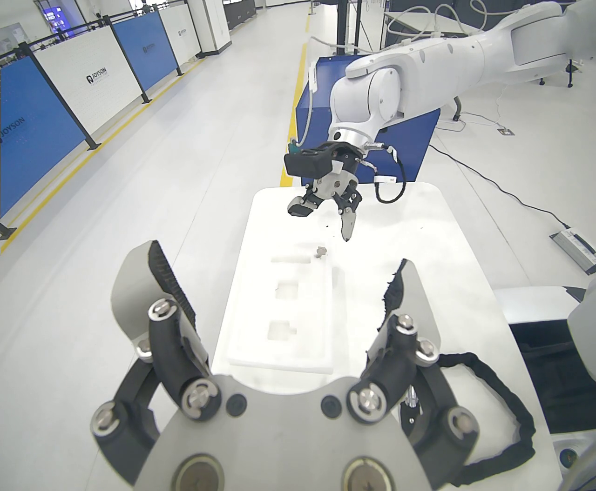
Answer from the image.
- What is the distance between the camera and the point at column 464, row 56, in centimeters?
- The point at column 464, row 56 sits 32.9 centimeters from the camera.
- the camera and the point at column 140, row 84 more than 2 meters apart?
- Yes
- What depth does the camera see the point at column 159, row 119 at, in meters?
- Seen from the camera, the point at column 159, row 119 lies at a depth of 2.948 meters.
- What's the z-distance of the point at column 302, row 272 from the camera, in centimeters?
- The point at column 302, row 272 appears at a camera distance of 52.0 centimeters.
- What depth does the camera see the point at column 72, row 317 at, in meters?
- The estimated depth of the point at column 72, row 317 from the camera is 1.219 meters.
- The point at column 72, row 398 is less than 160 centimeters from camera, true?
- Yes
